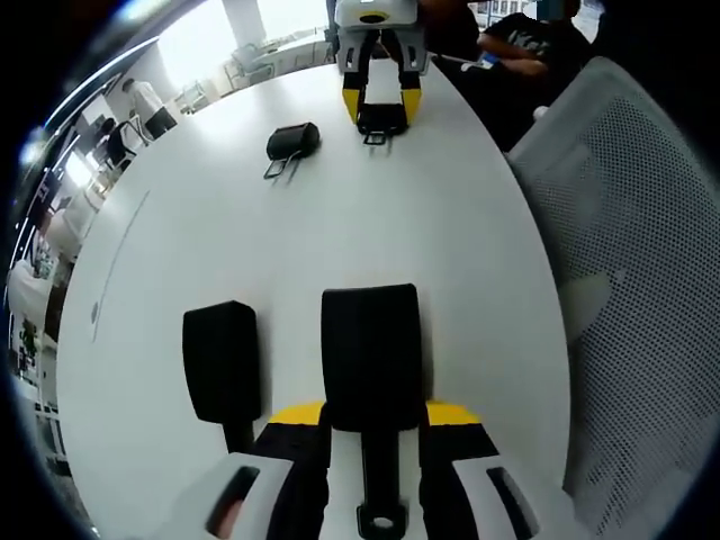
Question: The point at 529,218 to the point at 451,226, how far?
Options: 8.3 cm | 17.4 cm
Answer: 8.3 cm

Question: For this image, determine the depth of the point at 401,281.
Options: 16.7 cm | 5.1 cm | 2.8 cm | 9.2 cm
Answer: 16.7 cm

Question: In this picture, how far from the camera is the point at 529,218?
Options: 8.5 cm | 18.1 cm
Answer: 18.1 cm

